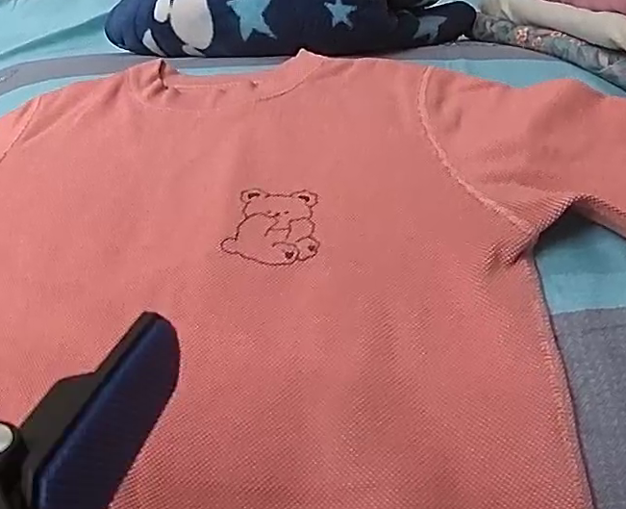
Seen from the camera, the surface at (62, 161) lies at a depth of 37.0 cm.
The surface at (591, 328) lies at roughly 23.9 cm from the camera.
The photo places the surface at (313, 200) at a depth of 31.5 cm.
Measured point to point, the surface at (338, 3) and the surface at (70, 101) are 22.4 cm apart.
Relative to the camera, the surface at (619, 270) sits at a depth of 25.7 cm.
